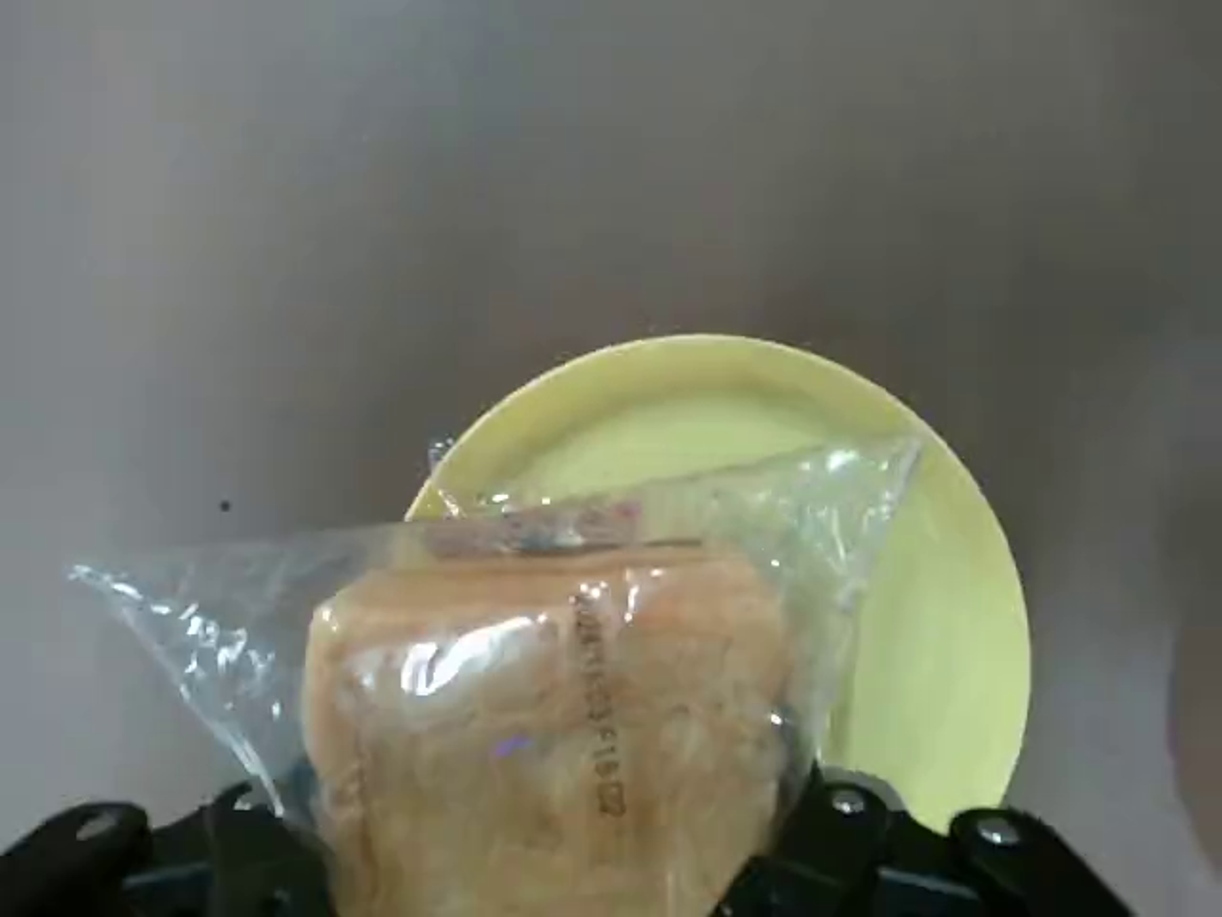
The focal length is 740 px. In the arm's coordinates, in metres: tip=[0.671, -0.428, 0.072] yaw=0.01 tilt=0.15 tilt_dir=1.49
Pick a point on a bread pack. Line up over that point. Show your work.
Bread pack: at (552, 700)
Going straight down, the gripper lands at: (575, 709)
Gap right in the image ≈ -0.001 m
Gap up in the image ≈ 0.014 m
Image right, in the arm's axes = (cos(yaw), sin(yaw)) = (cos(0.01), sin(0.01)) = (1.000, 0.010)
Image up, in the arm's axes = (-sin(yaw), cos(yaw)) = (-0.010, 1.000)
Move = gap right * image right + gap up * image up = -0.001 * (1.000, 0.010) + 0.014 * (-0.010, 1.000) = (-0.001, 0.014) m
Goal = tip + move = (0.671, -0.428) + (-0.001, 0.014) = (0.670, -0.414) m
Distance to move = sqrt((-0.001)^2 + 0.014^2) = 0.014 m
Lined up before the move (within 0.02 m)? 0.014 < 0.02, so yes
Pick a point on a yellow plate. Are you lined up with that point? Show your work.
Yellow plate: at (915, 629)
Going straight down, the gripper lands at: (575, 709)
Gap right in the image ≈ 0.099 m
Gap up in the image ≈ 0.004 m
Image right, in the arm's axes = (cos(yaw), sin(yaw)) = (cos(0.01), sin(0.01)) = (1.000, 0.010)
Image up, in the arm's axes = (-sin(yaw), cos(yaw)) = (-0.010, 1.000)
Move = gap right * image right + gap up * image up = 0.099 * (1.000, 0.010) + 0.004 * (-0.010, 1.000) = (0.099, 0.005) m
Goal = tip + move = (0.671, -0.428) + (0.099, 0.005) = (0.770, -0.423) m
Distance to move = sqrt(0.099^2 + 0.005^2) = 0.099 m
Lined up (within 0.02 m)? 0.099 >= 0.02, so no
